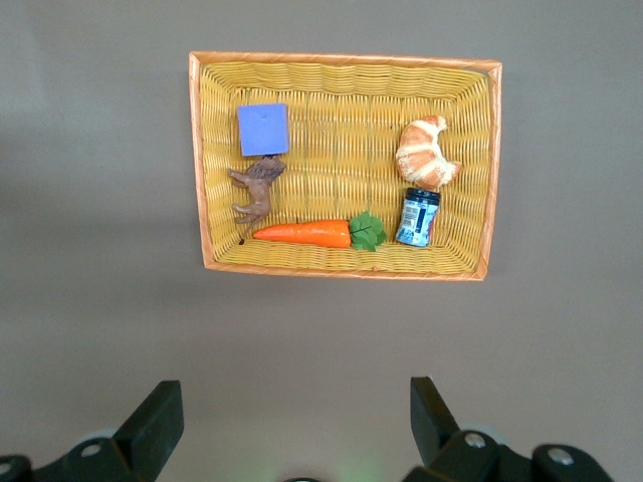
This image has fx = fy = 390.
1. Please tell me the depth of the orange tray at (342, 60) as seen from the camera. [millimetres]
Looks like 475 millimetres.
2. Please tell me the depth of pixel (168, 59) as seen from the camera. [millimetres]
Looks like 540 millimetres.
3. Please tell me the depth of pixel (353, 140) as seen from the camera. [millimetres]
Looks like 552 millimetres.
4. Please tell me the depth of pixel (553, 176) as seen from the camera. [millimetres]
Looks like 557 millimetres.
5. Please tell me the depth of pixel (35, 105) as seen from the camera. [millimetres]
Looks like 556 millimetres.
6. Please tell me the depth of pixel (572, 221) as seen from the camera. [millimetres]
Looks like 568 millimetres.
